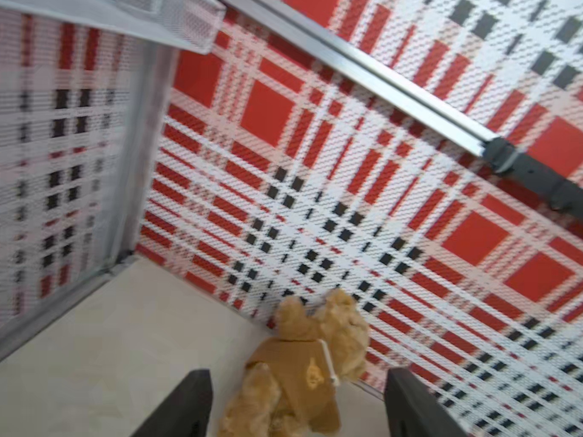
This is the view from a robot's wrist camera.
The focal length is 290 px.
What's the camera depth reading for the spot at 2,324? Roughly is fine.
About 402 millimetres.

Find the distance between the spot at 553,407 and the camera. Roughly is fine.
About 541 millimetres.

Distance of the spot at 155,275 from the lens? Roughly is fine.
About 546 millimetres.

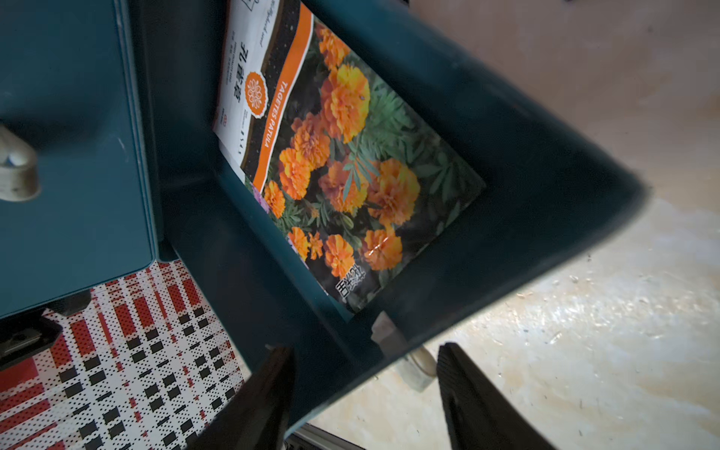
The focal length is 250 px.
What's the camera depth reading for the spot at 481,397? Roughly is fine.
About 67 millimetres.

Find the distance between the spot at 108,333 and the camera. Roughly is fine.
About 564 millimetres.

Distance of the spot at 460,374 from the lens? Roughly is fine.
About 75 millimetres.

